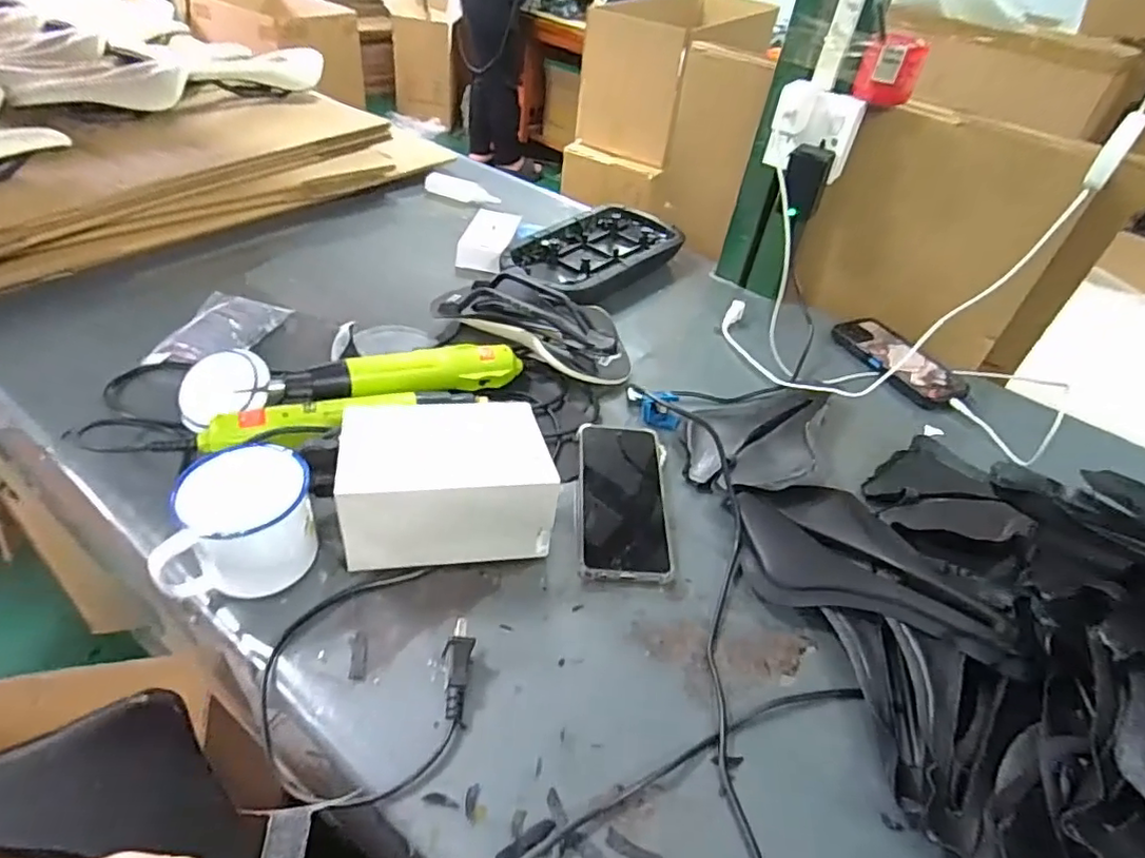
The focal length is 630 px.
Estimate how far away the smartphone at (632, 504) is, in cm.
57.1
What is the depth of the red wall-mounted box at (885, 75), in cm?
69.4
